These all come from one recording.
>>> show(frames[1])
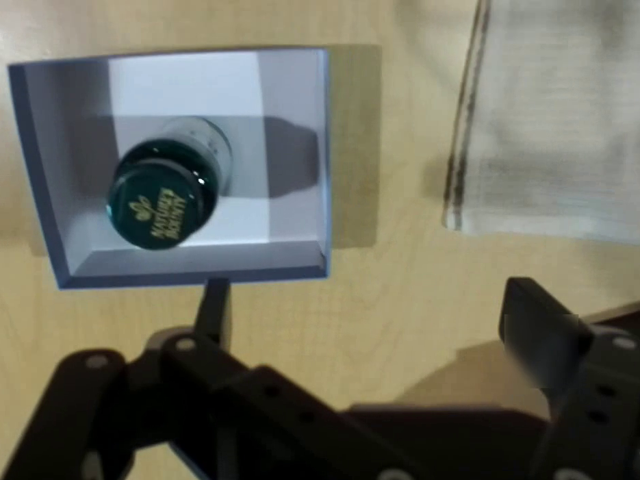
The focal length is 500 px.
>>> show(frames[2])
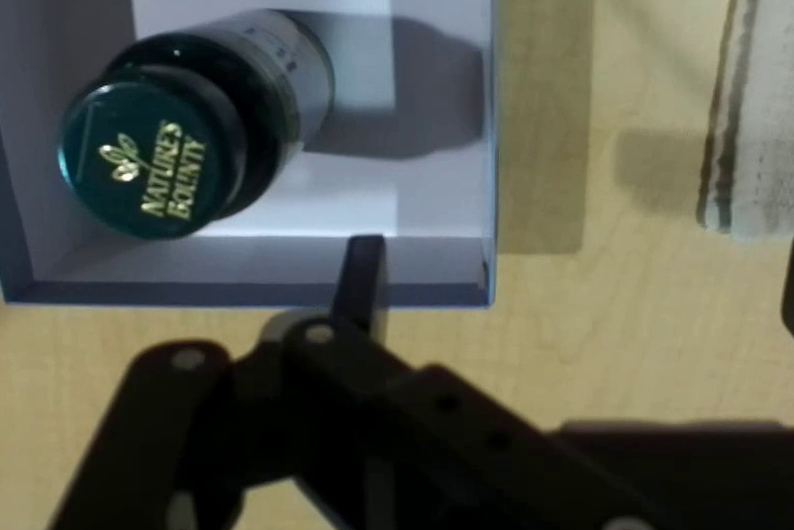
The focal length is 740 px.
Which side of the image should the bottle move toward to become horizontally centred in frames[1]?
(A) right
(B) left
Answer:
(A)
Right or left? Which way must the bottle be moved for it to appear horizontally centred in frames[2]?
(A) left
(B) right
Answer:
(B)
